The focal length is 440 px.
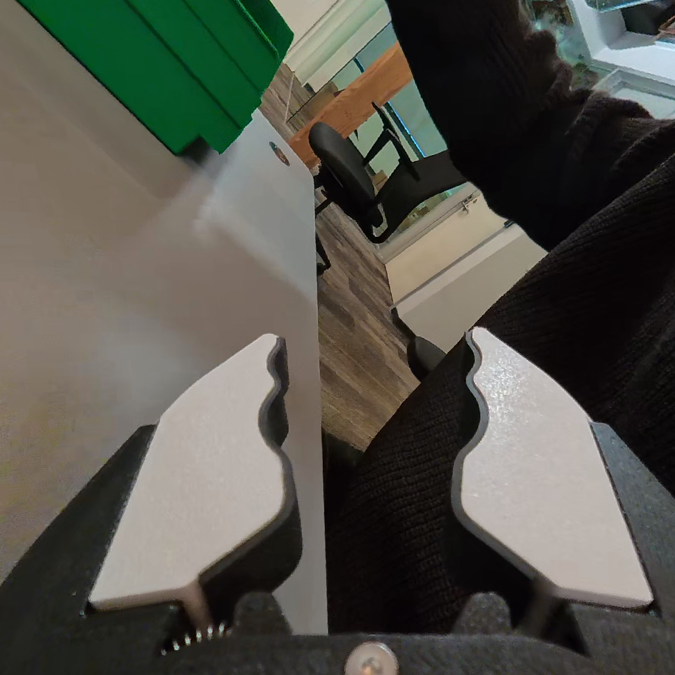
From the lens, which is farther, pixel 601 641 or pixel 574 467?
pixel 574 467

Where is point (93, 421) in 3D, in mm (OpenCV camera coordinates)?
(-84, 31, 164)

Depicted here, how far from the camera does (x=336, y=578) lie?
0.862ft

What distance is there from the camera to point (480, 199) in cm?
388.0

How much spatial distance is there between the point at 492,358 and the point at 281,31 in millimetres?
469

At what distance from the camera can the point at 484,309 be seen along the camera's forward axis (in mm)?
3165

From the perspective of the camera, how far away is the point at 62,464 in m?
0.147

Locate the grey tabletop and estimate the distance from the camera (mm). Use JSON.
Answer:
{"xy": [23, 299], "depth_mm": 174}

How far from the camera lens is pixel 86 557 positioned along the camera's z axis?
0.223ft

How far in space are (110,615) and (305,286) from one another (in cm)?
35.0

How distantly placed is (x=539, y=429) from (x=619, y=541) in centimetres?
2.6

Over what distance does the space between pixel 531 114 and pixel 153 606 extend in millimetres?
399

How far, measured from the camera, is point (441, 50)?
34.6 cm

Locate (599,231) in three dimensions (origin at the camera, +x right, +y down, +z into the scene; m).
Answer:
(0.161, -0.063, 0.259)

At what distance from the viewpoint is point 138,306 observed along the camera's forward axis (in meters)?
0.218

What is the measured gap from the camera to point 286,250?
410 mm
